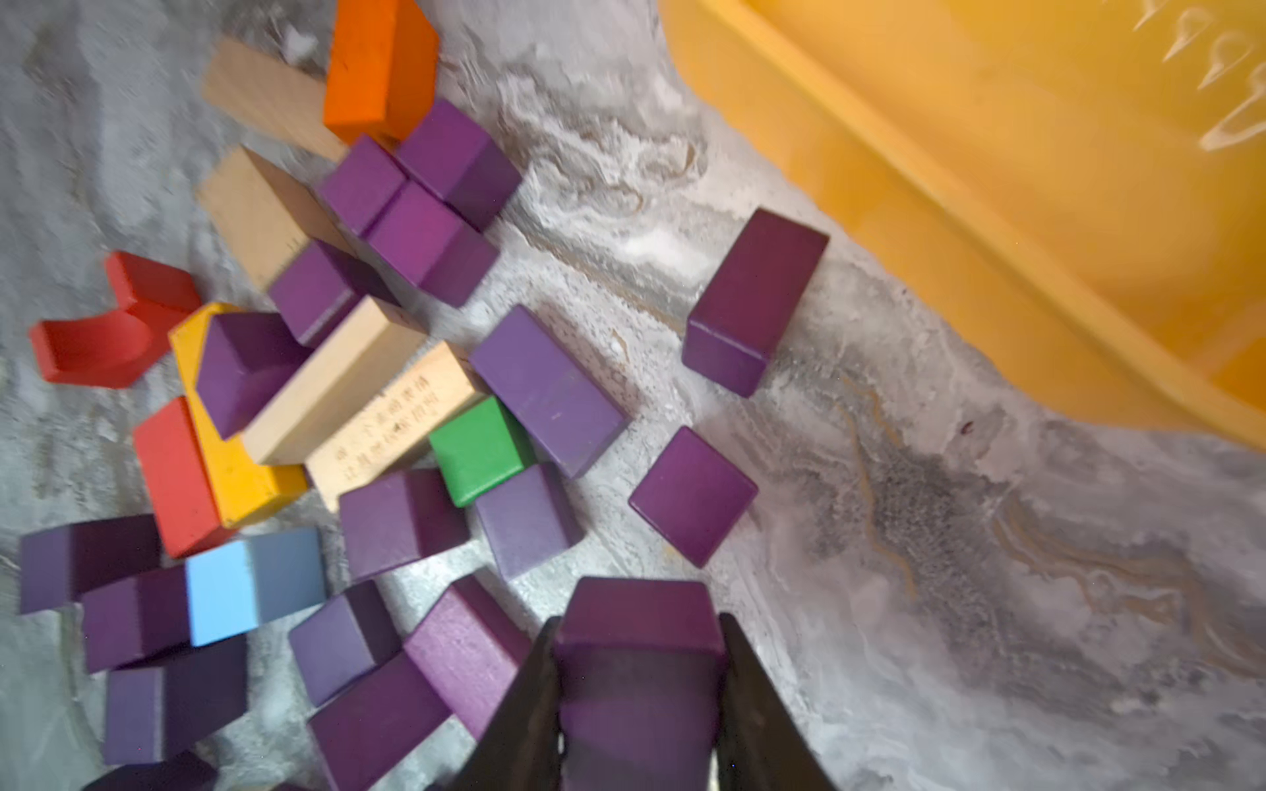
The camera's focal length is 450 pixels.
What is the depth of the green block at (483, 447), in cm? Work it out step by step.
Physical size ≈ 3.4 cm
Opposite edges: (442, 473), (520, 425)
Size in pixels = sqrt((520 - 442)^2 + (473 - 425)^2) = 92 px
Distance from the camera = focal length * physical size / size in pixels = 450 * 3.4 / 92 = 16.6 cm
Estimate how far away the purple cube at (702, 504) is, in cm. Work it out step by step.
Physical size ≈ 2.9 cm
Opposite edges: (653, 464), (731, 528)
Size in pixels = sqrt((731 - 653)^2 + (528 - 464)^2) = 101 px
Distance from the camera = focal length * physical size / size in pixels = 450 * 2.9 / 101 = 12.9 cm
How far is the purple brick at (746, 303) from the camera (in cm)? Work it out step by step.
Physical size ≈ 6.2 cm
Opposite edges: (710, 378), (788, 219)
Size in pixels = sqrt((788 - 710)^2 + (378 - 219)^2) = 177 px
Distance from the camera = focal length * physical size / size in pixels = 450 * 6.2 / 177 = 15.8 cm
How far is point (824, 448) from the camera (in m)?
0.16
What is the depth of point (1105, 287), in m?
0.14
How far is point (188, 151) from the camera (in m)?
0.24
